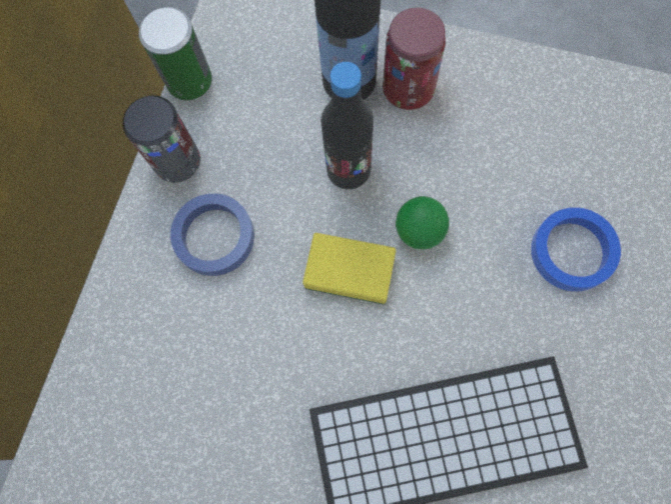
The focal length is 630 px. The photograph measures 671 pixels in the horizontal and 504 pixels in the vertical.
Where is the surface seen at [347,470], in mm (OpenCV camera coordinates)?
(14, 251, 724)

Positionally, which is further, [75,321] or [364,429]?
[75,321]

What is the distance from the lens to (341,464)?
72.9cm

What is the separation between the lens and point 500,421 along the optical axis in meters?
0.736

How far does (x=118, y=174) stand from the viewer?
1253 millimetres

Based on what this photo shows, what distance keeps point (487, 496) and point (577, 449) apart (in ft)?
0.382

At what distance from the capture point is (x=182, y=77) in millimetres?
819

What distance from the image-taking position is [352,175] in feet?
2.595

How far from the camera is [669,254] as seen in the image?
798 millimetres

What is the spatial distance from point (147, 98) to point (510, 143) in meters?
0.471

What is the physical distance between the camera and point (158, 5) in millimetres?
2034

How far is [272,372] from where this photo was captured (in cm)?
77.4

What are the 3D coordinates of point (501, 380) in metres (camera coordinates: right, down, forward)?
(0.197, 0.152, 0.746)

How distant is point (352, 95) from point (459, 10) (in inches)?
60.32

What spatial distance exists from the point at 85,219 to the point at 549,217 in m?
0.830

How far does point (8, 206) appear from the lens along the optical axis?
37.11 inches

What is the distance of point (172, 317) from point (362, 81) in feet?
1.284

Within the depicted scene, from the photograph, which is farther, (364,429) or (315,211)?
(315,211)

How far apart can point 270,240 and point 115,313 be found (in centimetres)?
21.7

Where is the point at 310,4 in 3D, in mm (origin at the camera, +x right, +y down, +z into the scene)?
(-37, -360, 916)
